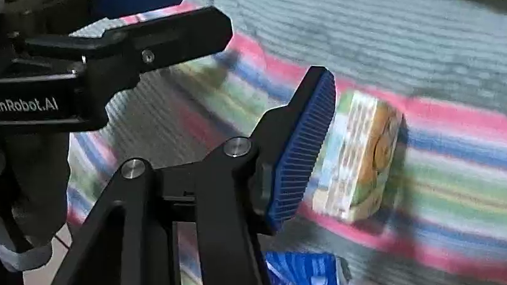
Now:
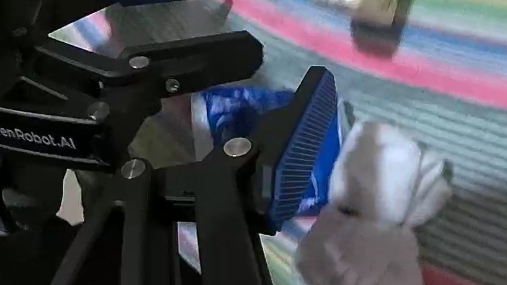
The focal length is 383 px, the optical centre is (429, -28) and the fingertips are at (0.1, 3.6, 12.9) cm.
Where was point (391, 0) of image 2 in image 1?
[376, 202]
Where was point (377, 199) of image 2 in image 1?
out of view
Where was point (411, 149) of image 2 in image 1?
out of view
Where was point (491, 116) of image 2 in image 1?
[460, 281]
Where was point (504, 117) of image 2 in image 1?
[469, 283]
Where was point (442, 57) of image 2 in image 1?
[419, 239]
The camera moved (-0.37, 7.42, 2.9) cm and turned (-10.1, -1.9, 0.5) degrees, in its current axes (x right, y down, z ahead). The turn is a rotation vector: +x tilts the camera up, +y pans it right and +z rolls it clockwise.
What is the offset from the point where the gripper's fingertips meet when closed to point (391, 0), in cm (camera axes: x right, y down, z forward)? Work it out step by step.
In image 1: (376, 202)
Lens distortion: too large to triangulate
Estimated depth ≈ 15.9 cm
Right of the camera = (x - centre x) · depth / focal length = (391 - 429) · 15.9 / 383 = -1.6 cm
Down from the camera = (y - centre y) · depth / focal length = (0 - (-28)) · 15.9 / 383 = 1.2 cm
From the fingertips = (right, down, depth) - fingertips = (-1.6, 1.2, 15.9) - (0.1, 3.6, 12.9) = (-1.7, -2.4, 3.0) cm
Between the fingers? no
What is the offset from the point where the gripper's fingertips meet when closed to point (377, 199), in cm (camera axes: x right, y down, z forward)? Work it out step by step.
In image 1: out of view, so can't triangulate
Estimated depth ≈ 12.4 cm
Right of the camera ≈ -1.9 cm
Down from the camera ≈ 8.5 cm
From the fingertips = (right, down, depth) - fingertips = (-1.9, 8.5, 12.4) - (0.1, 3.6, 12.9) = (-2.0, 4.9, -0.5) cm
Between the fingers? no
